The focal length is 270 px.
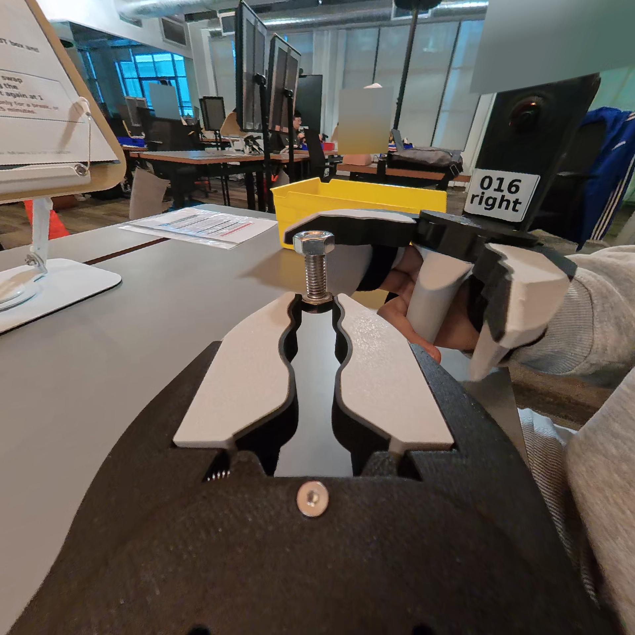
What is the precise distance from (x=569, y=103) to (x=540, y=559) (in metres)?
0.197

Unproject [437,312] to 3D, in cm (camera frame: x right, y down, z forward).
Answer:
(7.2, -0.3, 16.1)

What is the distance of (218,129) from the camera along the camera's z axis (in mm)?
3128

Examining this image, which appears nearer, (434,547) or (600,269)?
(434,547)

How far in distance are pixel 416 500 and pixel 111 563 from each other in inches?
2.04

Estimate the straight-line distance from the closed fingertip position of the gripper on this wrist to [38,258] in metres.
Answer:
0.441

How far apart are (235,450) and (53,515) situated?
17.3 cm

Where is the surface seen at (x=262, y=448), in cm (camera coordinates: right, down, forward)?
(-1.5, 3.5, 7.0)

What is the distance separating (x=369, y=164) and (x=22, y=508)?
1.900m

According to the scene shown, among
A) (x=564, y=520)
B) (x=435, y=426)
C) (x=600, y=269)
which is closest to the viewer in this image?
(x=435, y=426)

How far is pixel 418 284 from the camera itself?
158 millimetres

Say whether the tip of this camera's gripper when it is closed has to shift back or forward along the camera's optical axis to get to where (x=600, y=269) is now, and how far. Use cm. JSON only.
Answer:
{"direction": "forward", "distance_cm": 7.9}

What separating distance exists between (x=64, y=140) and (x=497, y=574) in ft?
1.469

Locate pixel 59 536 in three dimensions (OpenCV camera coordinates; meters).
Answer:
(-0.136, 0.116, 0.141)

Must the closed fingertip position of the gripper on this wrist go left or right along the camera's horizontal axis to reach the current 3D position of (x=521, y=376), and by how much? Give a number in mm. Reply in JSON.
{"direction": "right", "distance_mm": 965}

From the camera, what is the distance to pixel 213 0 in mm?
4501

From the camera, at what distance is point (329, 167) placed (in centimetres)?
397.5

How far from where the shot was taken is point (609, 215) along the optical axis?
1.632m

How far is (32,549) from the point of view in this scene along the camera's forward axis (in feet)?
0.447

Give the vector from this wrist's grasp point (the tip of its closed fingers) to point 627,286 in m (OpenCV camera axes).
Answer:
(0.245, -0.015, 0.065)

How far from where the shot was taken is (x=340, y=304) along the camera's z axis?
117mm

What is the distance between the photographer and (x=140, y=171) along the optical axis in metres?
2.209

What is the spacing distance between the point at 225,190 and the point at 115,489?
167.04 inches

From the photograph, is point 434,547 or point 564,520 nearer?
point 434,547

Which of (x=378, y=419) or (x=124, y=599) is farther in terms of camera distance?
(x=378, y=419)

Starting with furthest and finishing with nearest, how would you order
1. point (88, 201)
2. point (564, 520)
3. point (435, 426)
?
point (88, 201), point (564, 520), point (435, 426)

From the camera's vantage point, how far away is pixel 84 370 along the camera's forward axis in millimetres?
238
